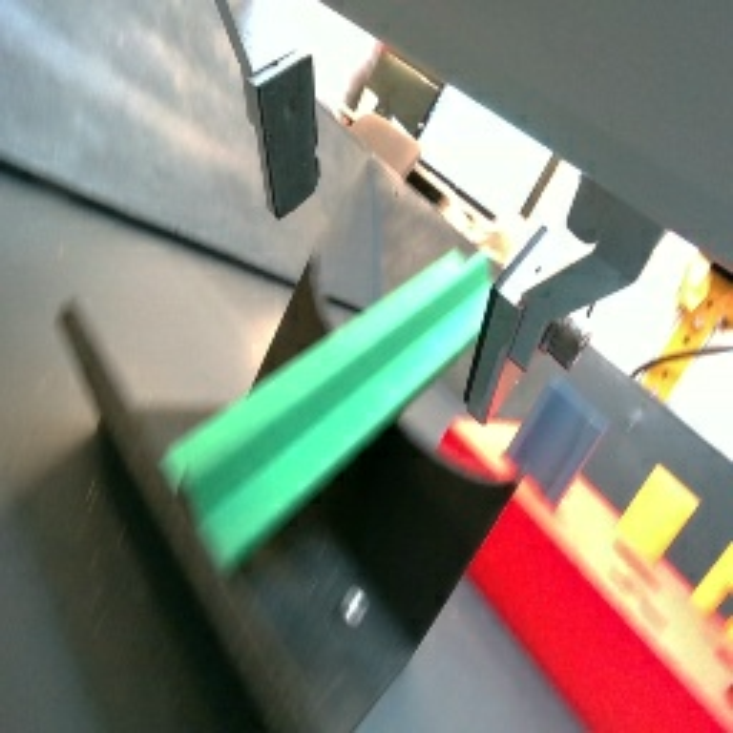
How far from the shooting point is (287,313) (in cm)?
21.7

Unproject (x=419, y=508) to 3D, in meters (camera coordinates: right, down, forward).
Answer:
(0.025, 0.043, 0.180)

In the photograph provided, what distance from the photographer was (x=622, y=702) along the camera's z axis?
0.221 metres

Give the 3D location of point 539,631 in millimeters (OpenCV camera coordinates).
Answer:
(100, 109, 244)

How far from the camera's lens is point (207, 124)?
397 millimetres

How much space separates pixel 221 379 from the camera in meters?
0.250

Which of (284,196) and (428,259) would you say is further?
(428,259)

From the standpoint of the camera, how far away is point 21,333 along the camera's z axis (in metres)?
0.176

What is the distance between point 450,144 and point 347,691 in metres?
2.549

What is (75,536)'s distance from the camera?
13.1 cm

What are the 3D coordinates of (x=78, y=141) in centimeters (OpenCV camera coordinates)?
(-18.4, -11.1, 29.1)

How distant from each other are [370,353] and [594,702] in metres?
0.188

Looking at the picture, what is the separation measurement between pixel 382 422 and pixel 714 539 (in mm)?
499

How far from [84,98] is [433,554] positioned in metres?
0.312

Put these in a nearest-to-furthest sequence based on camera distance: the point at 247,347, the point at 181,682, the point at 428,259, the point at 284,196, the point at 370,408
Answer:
the point at 181,682
the point at 370,408
the point at 284,196
the point at 247,347
the point at 428,259

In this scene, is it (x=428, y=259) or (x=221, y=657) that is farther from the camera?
(x=428, y=259)

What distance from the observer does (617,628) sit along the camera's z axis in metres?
0.225

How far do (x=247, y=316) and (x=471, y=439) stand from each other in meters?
0.179

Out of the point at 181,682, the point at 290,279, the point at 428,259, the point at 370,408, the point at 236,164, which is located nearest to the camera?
the point at 181,682

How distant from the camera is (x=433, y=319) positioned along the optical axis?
0.188 m

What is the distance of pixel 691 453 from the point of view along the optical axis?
49.4 cm

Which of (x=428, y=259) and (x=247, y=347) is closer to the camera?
(x=247, y=347)

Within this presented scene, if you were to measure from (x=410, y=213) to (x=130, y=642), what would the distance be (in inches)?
24.24
